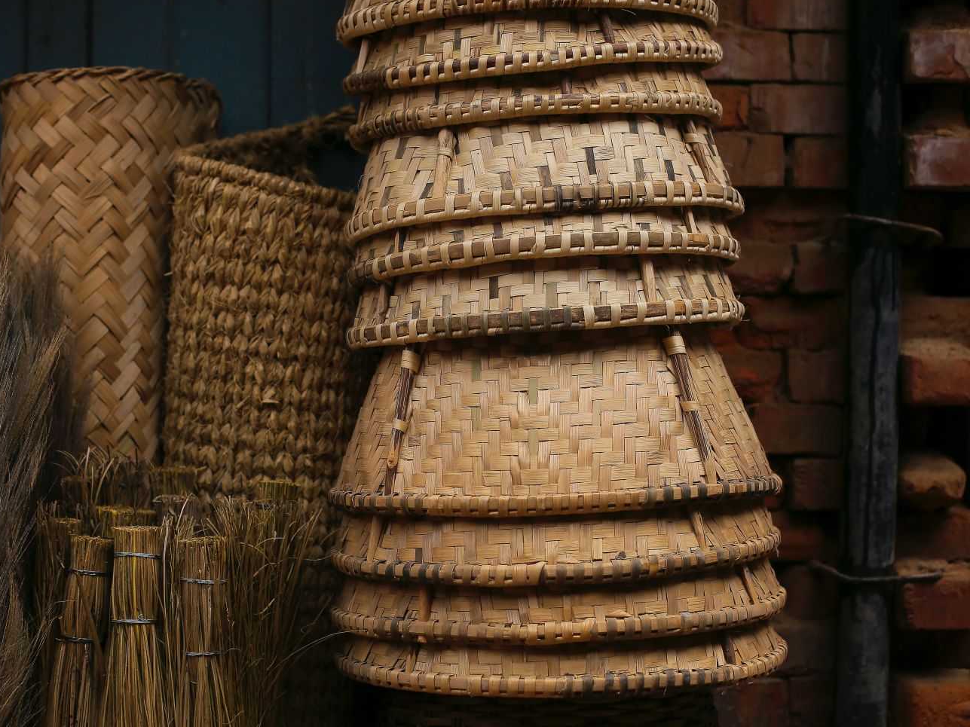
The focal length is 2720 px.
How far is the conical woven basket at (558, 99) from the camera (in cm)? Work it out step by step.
Edges: (350, 130), (720, 104)
Physical span: about 39.3 cm
Apparent span = sqrt((720 - 350)^2 + (130 - 104)^2) = 371 px
Distance = focal length * physical span / apparent span = 2720 * 39.3 / 371 = 288.1 cm
